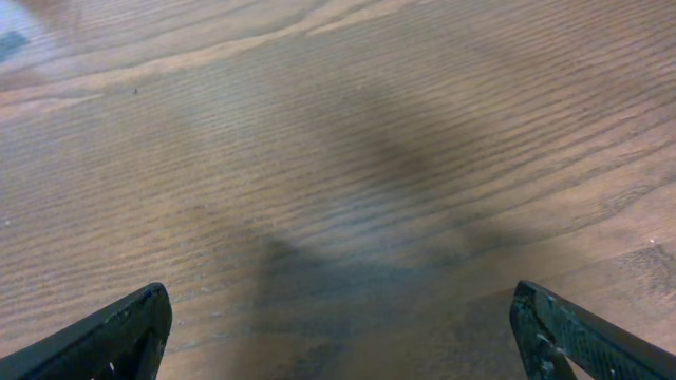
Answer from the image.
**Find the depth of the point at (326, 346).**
13.4 cm

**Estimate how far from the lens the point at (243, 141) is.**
18.7 cm

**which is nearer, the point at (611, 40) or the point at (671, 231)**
the point at (671, 231)

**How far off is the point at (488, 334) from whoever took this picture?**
12.9 cm

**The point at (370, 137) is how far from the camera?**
17.8 cm

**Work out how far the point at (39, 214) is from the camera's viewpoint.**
18.2 cm

